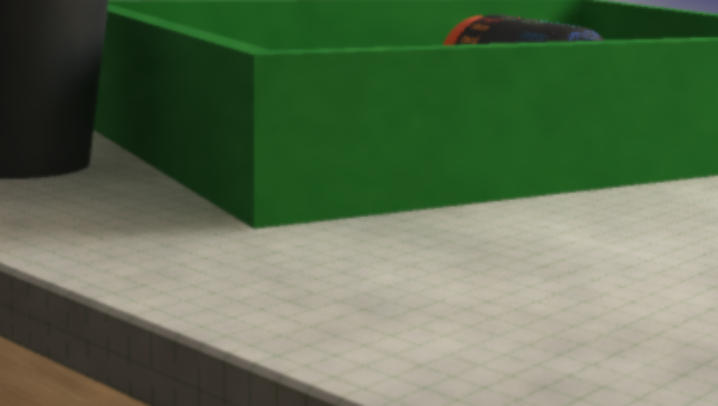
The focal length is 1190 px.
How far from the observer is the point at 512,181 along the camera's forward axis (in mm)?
576

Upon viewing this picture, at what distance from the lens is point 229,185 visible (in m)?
0.541

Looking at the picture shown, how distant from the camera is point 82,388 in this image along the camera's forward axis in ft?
6.705

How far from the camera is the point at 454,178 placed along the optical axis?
1.837 feet

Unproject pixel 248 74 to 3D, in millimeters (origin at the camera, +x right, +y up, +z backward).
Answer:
(-46, 54, -510)

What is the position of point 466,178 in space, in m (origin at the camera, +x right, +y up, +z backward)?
(0.051, 0.012, -0.563)

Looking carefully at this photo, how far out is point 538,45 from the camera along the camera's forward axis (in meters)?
0.568

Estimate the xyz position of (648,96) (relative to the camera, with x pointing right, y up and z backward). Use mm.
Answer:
(150, 55, -603)

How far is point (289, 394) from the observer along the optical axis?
356mm

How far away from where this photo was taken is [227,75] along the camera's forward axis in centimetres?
53.1

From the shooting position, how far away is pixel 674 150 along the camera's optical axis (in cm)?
61.9

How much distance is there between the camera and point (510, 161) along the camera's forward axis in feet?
1.878
